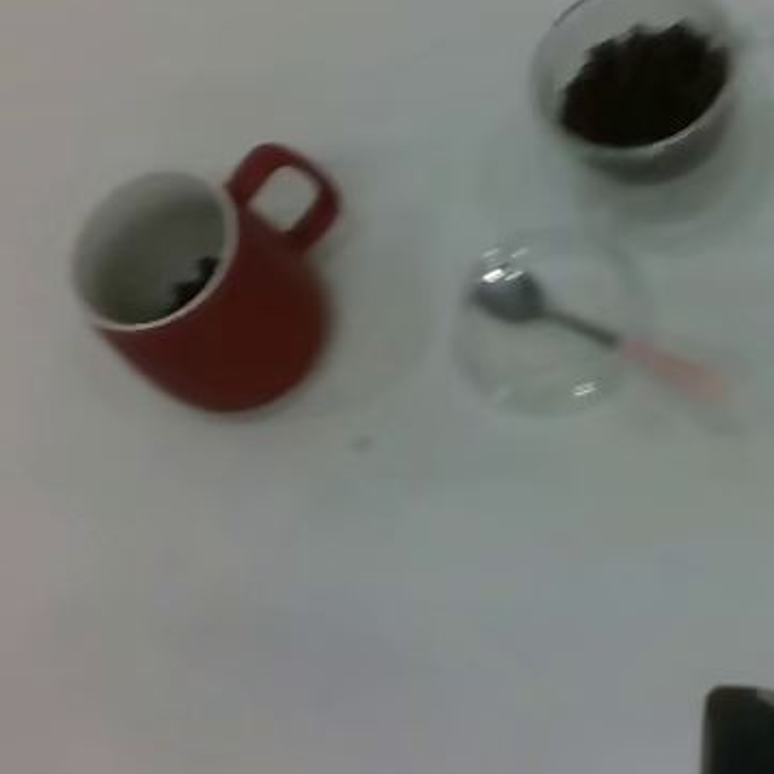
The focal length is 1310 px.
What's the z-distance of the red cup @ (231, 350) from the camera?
55.9 cm
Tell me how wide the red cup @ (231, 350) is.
9.7 cm
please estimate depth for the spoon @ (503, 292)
58.9 cm
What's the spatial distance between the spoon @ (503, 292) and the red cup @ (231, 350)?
12.2 cm
